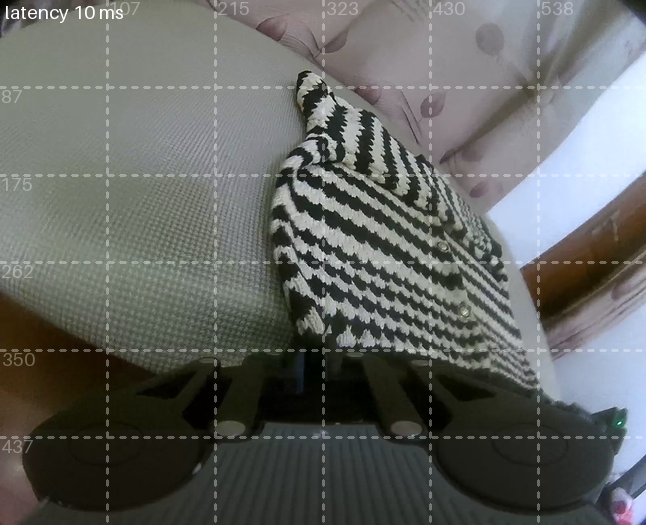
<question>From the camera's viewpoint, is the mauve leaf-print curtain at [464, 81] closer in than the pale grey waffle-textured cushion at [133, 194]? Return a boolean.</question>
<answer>false</answer>
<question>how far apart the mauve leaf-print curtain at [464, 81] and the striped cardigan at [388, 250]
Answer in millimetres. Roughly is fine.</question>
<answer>556 mm</answer>
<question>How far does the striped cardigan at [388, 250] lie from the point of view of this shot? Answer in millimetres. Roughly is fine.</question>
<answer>264 mm</answer>
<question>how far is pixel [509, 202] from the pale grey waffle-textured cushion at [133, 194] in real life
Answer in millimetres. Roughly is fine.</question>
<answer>985 mm</answer>
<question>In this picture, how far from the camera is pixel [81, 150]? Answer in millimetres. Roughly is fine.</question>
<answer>125 mm</answer>
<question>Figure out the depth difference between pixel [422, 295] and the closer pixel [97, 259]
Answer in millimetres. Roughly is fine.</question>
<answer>152 mm</answer>
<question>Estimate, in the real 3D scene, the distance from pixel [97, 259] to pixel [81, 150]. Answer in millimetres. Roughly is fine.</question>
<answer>77 mm</answer>
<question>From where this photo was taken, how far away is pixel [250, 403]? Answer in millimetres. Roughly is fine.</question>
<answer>70 mm</answer>
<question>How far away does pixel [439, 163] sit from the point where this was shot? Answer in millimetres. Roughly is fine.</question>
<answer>711 mm</answer>
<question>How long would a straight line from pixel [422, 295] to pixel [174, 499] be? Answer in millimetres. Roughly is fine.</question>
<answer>255 mm</answer>
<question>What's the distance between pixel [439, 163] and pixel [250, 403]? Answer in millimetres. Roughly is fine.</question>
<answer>787 mm</answer>
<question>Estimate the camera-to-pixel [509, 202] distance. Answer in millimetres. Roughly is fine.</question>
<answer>806 mm</answer>
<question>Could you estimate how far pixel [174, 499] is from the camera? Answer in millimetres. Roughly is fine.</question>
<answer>37 mm</answer>
